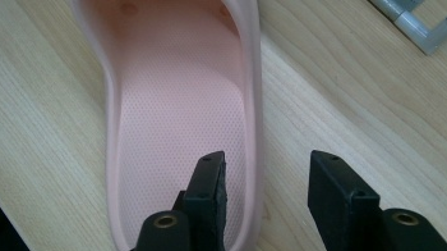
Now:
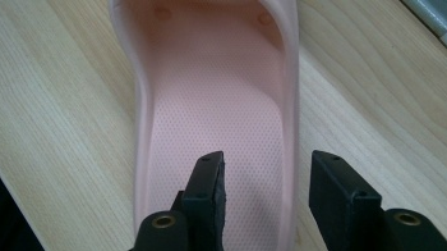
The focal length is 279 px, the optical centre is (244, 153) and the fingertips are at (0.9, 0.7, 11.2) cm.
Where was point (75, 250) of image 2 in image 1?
[53, 237]
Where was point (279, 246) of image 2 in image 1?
[244, 222]
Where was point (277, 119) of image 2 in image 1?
[239, 102]
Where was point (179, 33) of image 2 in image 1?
[144, 27]
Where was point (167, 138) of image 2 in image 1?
[137, 126]
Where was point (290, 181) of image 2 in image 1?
[253, 160]
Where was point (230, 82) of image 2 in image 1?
[194, 70]
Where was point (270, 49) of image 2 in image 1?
[231, 38]
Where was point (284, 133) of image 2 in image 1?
[245, 114]
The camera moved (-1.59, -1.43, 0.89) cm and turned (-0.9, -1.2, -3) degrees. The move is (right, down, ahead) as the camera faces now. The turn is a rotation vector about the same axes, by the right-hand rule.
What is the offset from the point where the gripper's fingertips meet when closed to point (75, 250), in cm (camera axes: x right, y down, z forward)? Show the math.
Match in image 1: (53, 237)
Lens distortion: small
Corrected for the turn = (53, 237) rotated by (0.9, 1.2, 3) degrees = (58, 221)
Shift in y = 221 - 250 = -29 px
Pixels from centre = 221 - 153 = 68 px
Depth = (focal length × move down - pixels from centre × move ahead) / shift = (279 × (-1.43) - 68 × 0.89) / (-29) = (-398.97 - 60.52) / (-29) = -459.49 / (-29) = 15.8 cm
Right of the camera = (x - centre x) × depth / focal length = (75 - 244) × 15.8 / 279 = -9.6 cm
Down from the camera = (y - centre y) × depth / focal length = (250 - 153) × 15.8 / 279 = 5.5 cm
Offset = (right, down, depth) - fingertips = (-9.6, 5.5, 15.8) - (0.9, 0.7, 11.2) = (-10.5, 4.8, 4.6) cm
Between the fingers? no
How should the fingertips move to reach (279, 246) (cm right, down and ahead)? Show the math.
Match in image 1: (244, 222)
Lens distortion: small
Corrected for the turn = (244, 222) rotated by (0.9, 1.2, 3) degrees = (246, 217)
Shift in x = 246 - 279 = -33 px
Pixels from centre = 246 - 244 = 2 px
Depth = (focal length × move right - pixels from centre × move ahead) / shift = (279 × (-1.59) - 2 × 0.89) / (-33) = (-443.61 - 1.78) / (-33) = -445.39 / (-33) = 13.5 cm
Right of the camera = (x - centre x) × depth / focal length = (279 - 244) × 13.5 / 279 = 1.7 cm
Down from the camera = (y - centre y) × depth / focal length = (246 - 153) × 13.5 / 279 = 4.5 cm
Offset = (right, down, depth) - fingertips = (1.7, 4.5, 13.5) - (0.9, 0.7, 11.2) = (0.8, 3.8, 2.3) cm
Between the fingers? no
